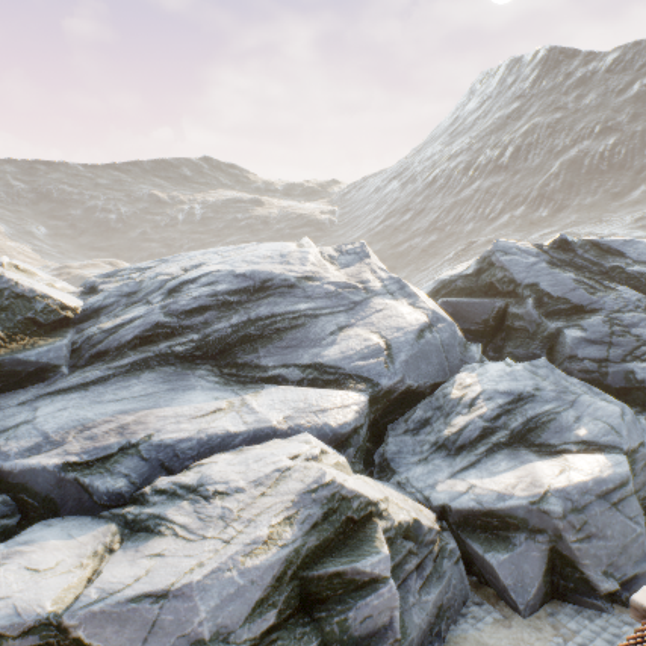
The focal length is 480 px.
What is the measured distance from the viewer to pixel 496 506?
1097 centimetres

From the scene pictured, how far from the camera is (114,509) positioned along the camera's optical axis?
1071cm

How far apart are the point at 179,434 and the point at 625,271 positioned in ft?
58.0

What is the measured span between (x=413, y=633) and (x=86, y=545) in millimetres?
6076

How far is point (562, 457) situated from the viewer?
40.3 feet

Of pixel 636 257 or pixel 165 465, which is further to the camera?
pixel 636 257

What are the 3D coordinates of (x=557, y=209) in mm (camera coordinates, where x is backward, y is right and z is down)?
(-75539, 37328, -18260)

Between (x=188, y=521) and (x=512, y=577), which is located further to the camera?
(x=512, y=577)

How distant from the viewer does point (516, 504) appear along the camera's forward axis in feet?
35.4

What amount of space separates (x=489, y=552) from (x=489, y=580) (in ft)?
2.44

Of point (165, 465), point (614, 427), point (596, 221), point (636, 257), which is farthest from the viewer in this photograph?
point (596, 221)

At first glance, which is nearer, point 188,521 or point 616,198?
point 188,521

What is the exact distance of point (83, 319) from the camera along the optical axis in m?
18.9

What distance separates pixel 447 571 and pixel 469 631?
1.03 meters

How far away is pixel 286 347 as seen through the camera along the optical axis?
1620cm

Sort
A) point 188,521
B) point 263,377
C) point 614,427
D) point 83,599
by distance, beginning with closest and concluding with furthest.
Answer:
point 83,599 < point 188,521 < point 614,427 < point 263,377

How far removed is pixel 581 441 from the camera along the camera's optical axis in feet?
41.1

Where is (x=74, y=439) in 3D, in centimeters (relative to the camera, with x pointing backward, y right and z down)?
(-1194, -592, 271)

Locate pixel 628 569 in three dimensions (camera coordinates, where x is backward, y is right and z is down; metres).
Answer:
(-10.80, 6.39, 5.09)

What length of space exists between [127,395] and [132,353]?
2.20 metres

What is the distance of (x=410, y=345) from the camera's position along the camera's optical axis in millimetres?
15320

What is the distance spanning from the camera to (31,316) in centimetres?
1749

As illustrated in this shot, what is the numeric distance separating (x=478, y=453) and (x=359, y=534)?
5229mm
